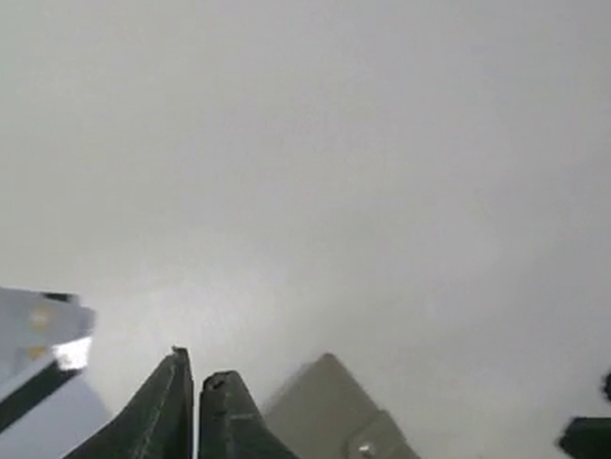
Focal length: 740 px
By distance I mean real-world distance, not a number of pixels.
**Question:** Judging from the image, how far is the spot at (534,292) from the spot at (62,49)?
**Answer:** 33.7 cm

**Question:** Judging from the image, how far is the spot at (467,330) from the spot at (187,185)?
**Answer:** 19.9 cm

**Question:** Judging from the image, how far is the spot at (463,309) from the spot at (329,94)?
**Answer:** 16.1 cm

**Question:** Quick one: depth of the spot at (187,185)?
**Answer:** 41.6 cm

**Question:** I'd like the distance from the camera to the spot at (463,309).
**Answer:** 47.7 cm

